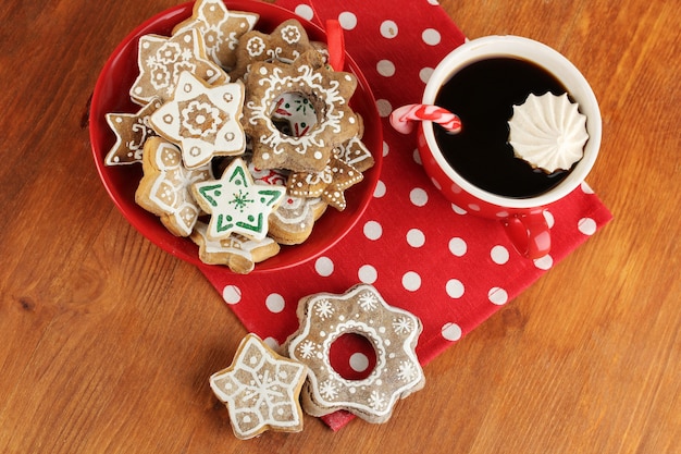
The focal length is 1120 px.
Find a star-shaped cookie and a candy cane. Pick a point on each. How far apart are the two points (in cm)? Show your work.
Star-shaped cookie: at (321, 102), depth ~ 65.9 cm
Candy cane: at (423, 114), depth ~ 65.8 cm
Gap across the image ~ 6.1 cm
Depth gap = 65.9 - 65.8 = 0.1 cm
Distance = sqrt(gap across the image**2 + depth gap**2) = sqrt(6.1**2 + 0.1**2) = 6.1 cm
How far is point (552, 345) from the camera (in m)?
0.738
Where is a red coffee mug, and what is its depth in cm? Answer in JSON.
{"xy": [481, 199], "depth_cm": 66.7}
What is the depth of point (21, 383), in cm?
71.0
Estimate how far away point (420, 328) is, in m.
0.717
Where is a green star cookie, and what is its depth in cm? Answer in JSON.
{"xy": [237, 203], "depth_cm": 64.9}
